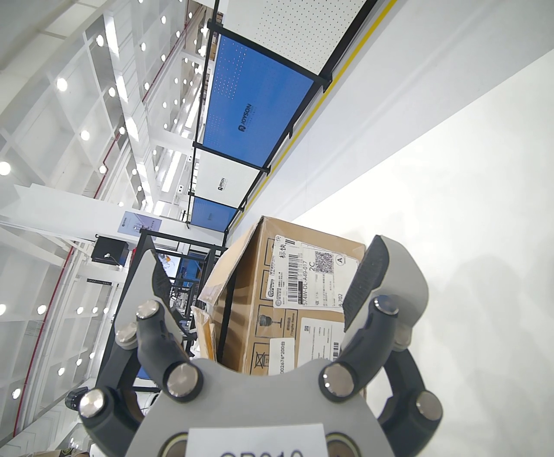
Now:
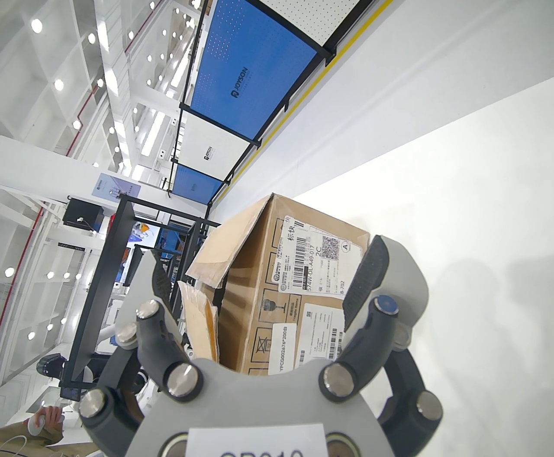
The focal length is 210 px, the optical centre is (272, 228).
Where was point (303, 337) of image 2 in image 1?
[302, 351]
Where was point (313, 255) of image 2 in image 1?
[307, 270]
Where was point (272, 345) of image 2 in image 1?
[270, 360]
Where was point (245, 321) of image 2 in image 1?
[244, 338]
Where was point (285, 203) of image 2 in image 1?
[275, 224]
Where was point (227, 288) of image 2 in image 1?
[232, 308]
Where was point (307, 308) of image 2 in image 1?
[304, 323]
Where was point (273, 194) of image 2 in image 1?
[263, 217]
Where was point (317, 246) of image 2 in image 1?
[310, 261]
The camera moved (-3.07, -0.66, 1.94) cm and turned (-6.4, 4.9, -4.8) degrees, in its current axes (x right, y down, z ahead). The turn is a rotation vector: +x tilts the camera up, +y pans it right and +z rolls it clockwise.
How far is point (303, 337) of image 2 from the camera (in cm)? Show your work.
In image 1: (302, 351)
Lens distortion: small
Without the rotation = (302, 351) rotated by (6.4, -4.9, 4.8) degrees = (274, 322)
Shift in x = 274 − 303 = -29 px
Pixels from centre = 274 − 272 = 2 px
Depth = (focal length × move right − pixels from centre × move ahead) / shift = (210 × (-3.07) − 2 × 1.94) / (-29) = (-644.7 − 3.88) / (-29) = -648.58 / (-29) = 22.4 cm
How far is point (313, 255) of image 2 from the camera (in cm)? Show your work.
In image 1: (307, 270)
Lens distortion: small
Without the rotation = (307, 270) rotated by (6.4, -4.9, 4.8) degrees = (286, 248)
Shift in x = 286 − 313 = -27 px
Pixels from centre = 286 − 272 = 14 px
Depth = (focal length × move right − pixels from centre × move ahead) / shift = (210 × (-3.07) − 14 × 1.94) / (-27) = (-644.7 − 27.16) / (-27) = -671.86 / (-27) = 24.9 cm
